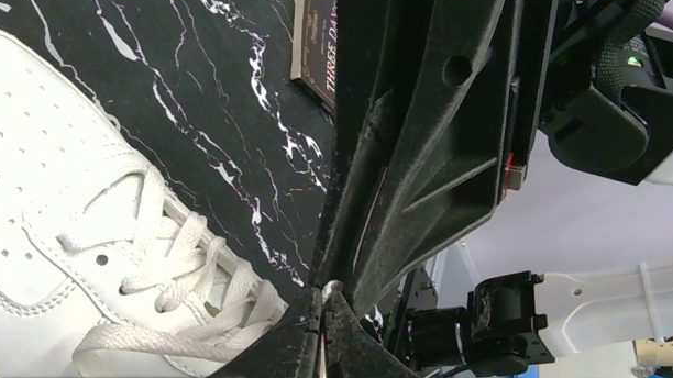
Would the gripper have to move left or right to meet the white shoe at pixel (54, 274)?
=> Left, as far as I can tell.
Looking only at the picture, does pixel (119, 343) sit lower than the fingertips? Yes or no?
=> Yes.
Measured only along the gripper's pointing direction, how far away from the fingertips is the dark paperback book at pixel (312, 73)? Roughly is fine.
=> Roughly 0.32 m ahead of the tips.
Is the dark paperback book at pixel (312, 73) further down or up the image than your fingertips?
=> In the image, the dark paperback book at pixel (312, 73) appears further up.
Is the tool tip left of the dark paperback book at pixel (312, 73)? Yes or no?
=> No
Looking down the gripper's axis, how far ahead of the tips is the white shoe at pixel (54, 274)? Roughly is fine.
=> 0.01 m forward.
